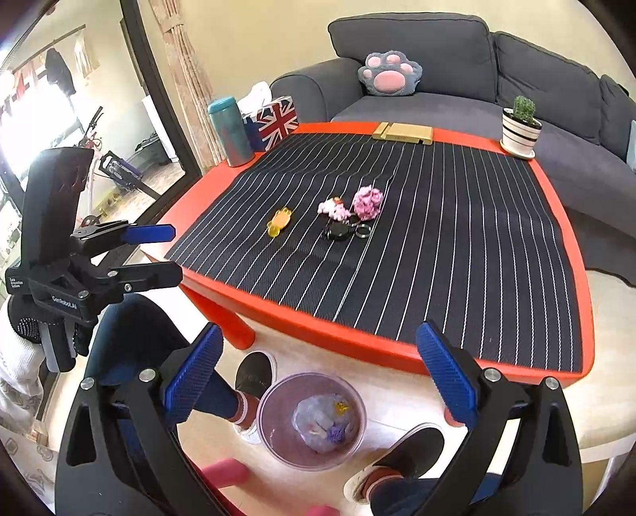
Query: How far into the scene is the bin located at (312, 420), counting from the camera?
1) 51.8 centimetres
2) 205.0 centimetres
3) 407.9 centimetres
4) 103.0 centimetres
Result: 1) 51.8 centimetres
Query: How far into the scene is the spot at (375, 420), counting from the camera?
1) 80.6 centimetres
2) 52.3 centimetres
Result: 2) 52.3 centimetres
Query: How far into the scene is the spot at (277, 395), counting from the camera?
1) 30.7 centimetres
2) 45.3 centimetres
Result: 2) 45.3 centimetres
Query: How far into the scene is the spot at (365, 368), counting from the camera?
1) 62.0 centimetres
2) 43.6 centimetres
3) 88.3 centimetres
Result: 1) 62.0 centimetres
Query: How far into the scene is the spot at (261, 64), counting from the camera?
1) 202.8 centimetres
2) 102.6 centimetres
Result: 2) 102.6 centimetres
